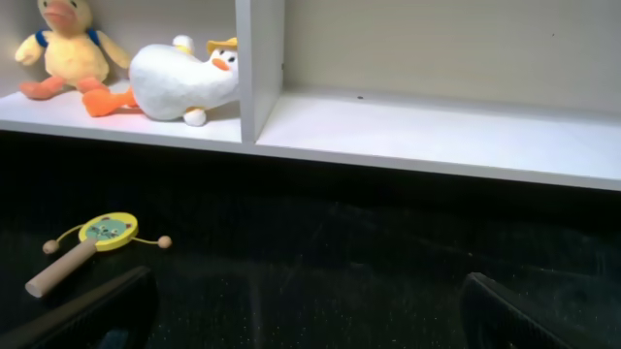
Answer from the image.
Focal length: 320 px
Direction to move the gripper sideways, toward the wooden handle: left.
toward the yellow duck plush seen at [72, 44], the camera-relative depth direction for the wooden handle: farther
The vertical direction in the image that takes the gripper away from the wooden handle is up.
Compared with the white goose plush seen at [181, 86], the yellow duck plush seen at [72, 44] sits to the left in the photo.
